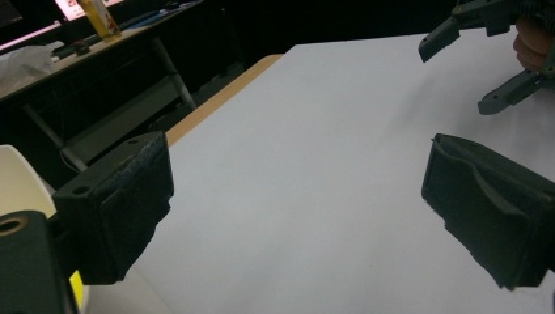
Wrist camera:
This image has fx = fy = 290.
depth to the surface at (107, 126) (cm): 162.5
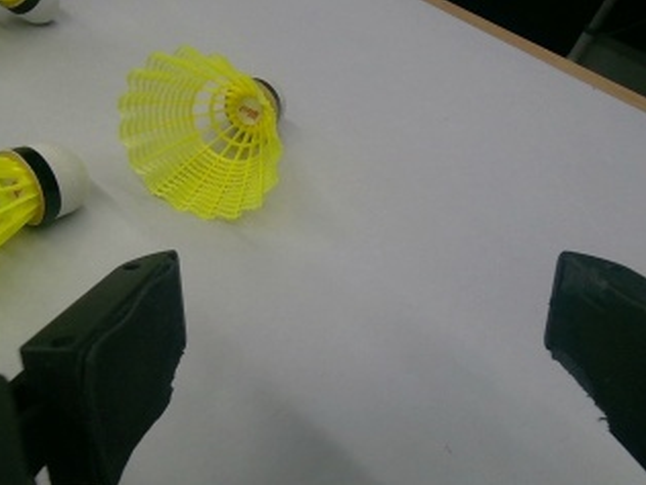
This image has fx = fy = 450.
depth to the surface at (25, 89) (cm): 21.0
